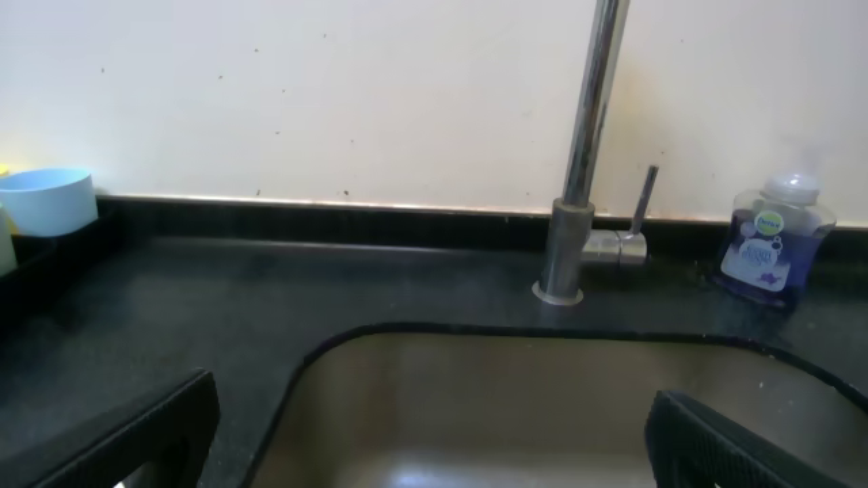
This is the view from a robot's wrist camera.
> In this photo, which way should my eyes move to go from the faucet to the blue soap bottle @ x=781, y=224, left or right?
right
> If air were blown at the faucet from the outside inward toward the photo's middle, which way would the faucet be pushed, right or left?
left
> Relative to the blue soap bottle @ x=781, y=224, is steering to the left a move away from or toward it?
away from
